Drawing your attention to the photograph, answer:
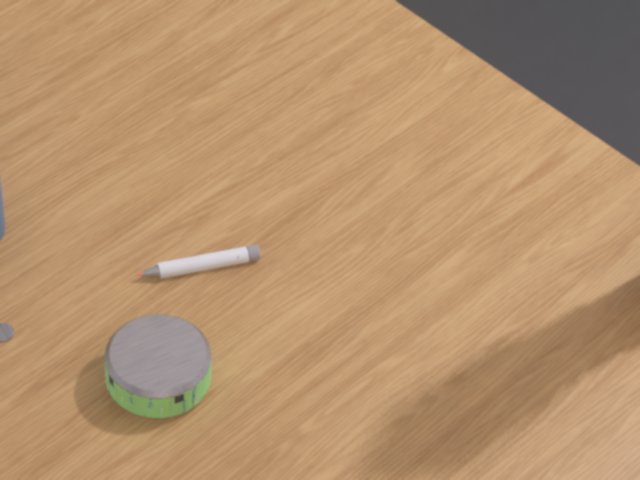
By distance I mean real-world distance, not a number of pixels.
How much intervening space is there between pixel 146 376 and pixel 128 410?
34 mm

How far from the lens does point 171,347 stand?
1438 millimetres

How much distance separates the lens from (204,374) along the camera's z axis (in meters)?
1.426

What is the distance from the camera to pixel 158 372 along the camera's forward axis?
1420 mm

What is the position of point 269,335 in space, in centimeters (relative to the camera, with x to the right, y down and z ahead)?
(-4.2, 7.9, 149.7)

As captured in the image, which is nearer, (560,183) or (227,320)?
(227,320)

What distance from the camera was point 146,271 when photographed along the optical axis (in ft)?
4.997

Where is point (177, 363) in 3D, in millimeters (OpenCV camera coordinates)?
(-113, 98, 1427)

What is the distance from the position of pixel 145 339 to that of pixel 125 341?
0.016m

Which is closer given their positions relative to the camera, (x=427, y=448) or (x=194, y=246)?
(x=427, y=448)

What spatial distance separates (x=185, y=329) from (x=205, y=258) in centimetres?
9.9

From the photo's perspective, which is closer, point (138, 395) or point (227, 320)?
point (138, 395)

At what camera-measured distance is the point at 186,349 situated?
4.716ft

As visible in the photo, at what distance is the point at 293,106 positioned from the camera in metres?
1.681

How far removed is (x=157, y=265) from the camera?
152.5cm

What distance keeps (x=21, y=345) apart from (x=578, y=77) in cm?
156.4

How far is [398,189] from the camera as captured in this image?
1.618 meters
